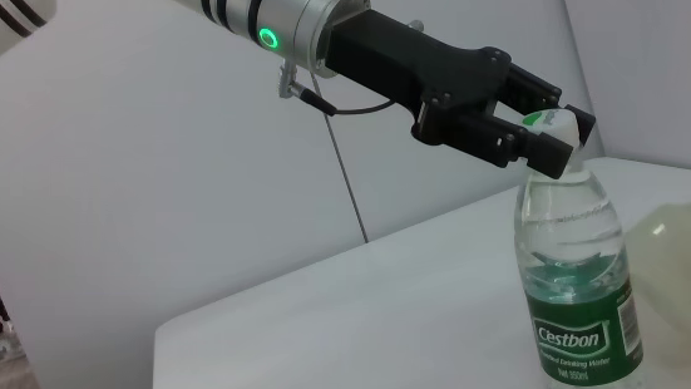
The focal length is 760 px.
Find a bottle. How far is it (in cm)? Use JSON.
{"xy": [580, 316], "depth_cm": 41.3}
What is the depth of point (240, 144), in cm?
86.9
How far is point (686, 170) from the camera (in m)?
0.83
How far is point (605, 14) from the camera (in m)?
0.90
